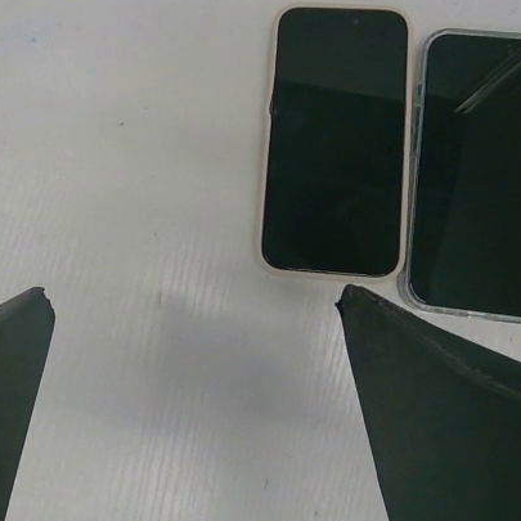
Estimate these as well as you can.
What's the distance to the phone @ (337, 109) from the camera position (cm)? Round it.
27 cm

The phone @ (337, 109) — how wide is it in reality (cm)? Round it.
7 cm

